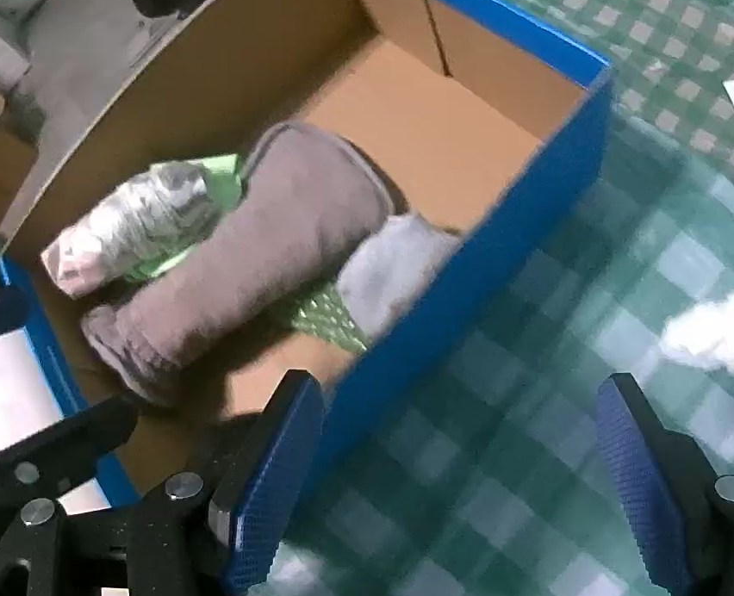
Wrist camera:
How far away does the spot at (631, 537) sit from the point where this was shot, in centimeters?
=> About 24.4 cm.
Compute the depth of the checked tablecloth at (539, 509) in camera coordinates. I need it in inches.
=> Approximately 10.4 in.
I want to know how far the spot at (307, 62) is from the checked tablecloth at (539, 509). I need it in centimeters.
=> Approximately 34.2 cm.
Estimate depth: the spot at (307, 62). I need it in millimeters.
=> Somewhere near 372 mm.
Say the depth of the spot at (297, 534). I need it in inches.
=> Estimated at 12.0 in.
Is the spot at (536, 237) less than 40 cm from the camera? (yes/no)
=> Yes.
